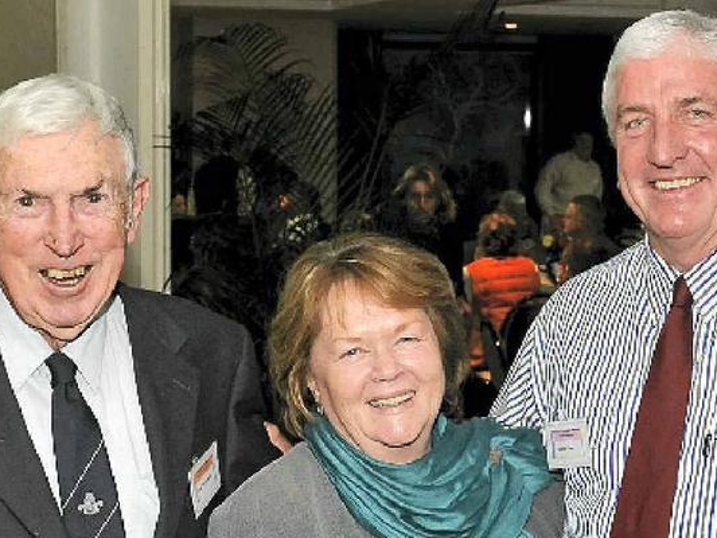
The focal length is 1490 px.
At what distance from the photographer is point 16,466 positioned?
250 cm

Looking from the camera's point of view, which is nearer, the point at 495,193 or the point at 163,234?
the point at 163,234

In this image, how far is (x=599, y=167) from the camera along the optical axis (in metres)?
16.6

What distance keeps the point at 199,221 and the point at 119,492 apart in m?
2.87

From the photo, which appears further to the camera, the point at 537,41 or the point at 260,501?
the point at 537,41

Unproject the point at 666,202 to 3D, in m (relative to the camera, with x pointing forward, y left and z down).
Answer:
(2.72, -0.56, -0.12)

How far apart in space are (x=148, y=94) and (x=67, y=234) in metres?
2.75

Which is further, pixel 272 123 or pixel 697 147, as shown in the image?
pixel 272 123

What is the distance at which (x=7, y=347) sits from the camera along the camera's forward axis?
8.51 ft

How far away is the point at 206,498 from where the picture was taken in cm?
277

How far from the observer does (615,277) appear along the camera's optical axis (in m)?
3.01

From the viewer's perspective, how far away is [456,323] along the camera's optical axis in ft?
9.27

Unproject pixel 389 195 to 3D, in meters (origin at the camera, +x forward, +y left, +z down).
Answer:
(5.46, -0.11, -0.27)

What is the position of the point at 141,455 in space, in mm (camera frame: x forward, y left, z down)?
(2675, 389, 335)

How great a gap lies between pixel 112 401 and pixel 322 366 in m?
0.38

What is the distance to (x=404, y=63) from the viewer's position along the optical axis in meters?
5.68

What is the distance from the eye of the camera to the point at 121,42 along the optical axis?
503cm

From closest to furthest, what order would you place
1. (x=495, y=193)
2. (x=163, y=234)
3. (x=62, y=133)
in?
(x=62, y=133) < (x=163, y=234) < (x=495, y=193)

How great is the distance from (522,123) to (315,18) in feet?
14.3

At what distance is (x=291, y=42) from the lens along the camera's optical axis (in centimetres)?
1676

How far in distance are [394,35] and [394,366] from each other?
47.5 ft

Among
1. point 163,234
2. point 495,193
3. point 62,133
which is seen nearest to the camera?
point 62,133

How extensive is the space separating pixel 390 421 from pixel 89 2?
2.64m
